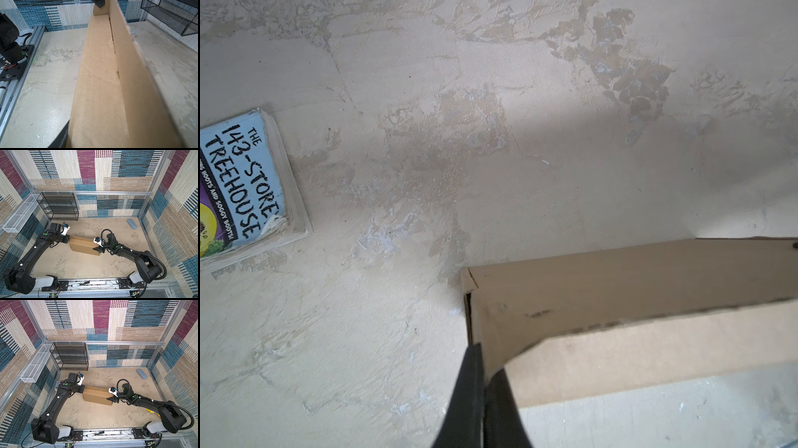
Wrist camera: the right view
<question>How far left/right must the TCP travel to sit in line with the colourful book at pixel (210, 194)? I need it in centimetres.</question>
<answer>Left 25.3 cm</answer>
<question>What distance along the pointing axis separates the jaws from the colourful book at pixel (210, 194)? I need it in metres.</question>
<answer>0.162 m</answer>
